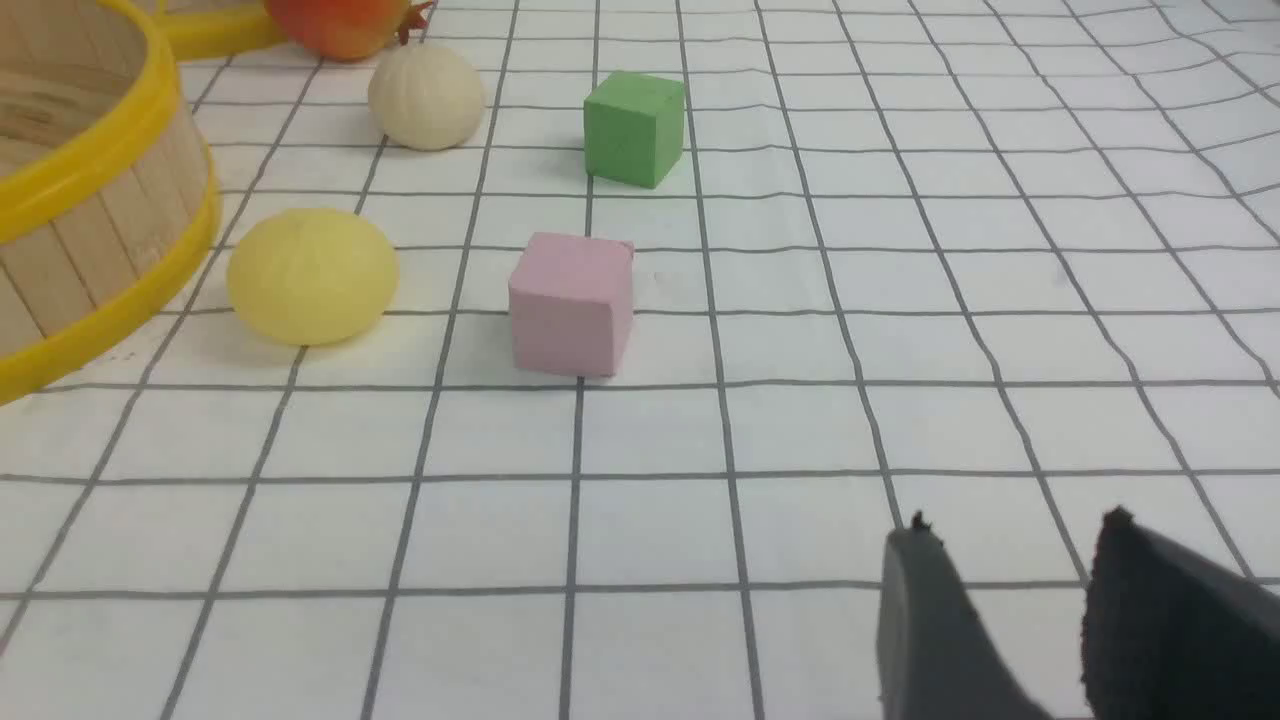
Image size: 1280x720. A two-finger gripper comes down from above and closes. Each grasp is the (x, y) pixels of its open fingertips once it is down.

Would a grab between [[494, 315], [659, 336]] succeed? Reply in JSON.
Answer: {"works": true}

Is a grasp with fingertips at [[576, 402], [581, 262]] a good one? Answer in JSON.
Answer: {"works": true}

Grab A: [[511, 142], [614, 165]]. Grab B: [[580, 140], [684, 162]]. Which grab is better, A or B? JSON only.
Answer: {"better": "B", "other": "finger_hits_object"}

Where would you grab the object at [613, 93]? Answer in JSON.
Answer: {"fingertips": [[581, 133], [694, 159]]}

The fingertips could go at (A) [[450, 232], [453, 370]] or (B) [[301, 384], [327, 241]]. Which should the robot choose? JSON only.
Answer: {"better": "B", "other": "misses"}

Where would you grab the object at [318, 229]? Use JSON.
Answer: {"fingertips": [[205, 326], [435, 291]]}

